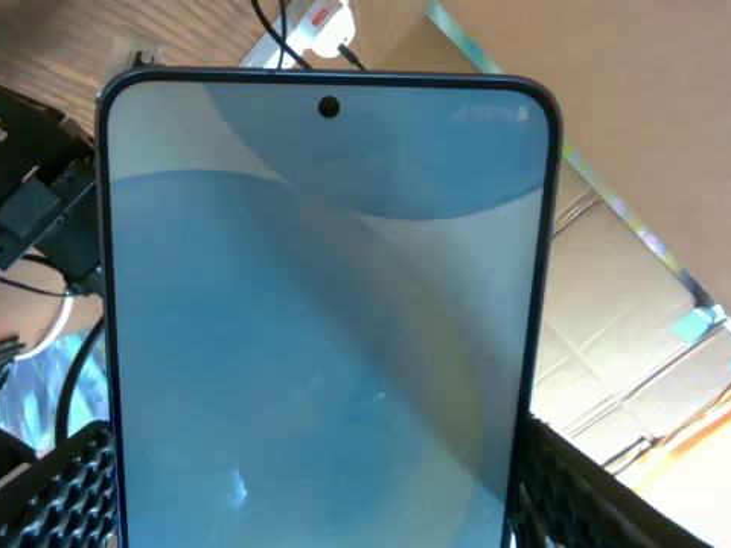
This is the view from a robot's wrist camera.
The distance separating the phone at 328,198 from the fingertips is 49 mm.
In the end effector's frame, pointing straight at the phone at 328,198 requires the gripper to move up.
